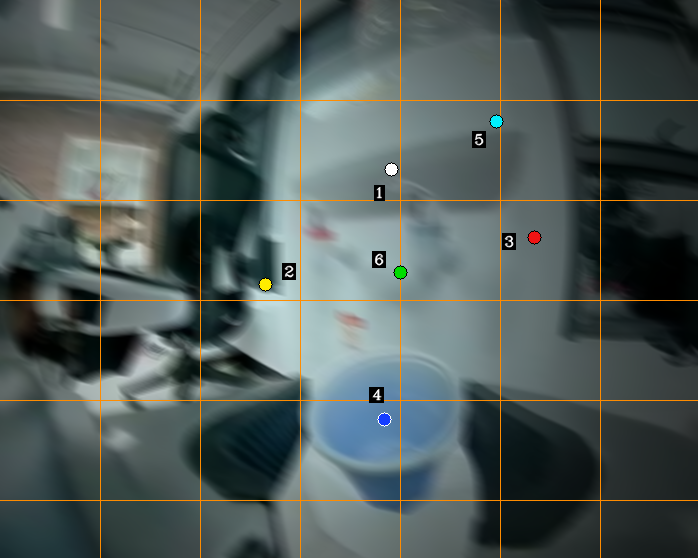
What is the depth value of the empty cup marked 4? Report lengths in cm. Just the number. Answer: 8.8
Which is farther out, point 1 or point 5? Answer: point 1
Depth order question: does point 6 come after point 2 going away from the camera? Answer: No.
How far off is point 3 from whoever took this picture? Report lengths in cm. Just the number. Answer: 10.9
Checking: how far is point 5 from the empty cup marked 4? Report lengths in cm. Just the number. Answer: 18.7
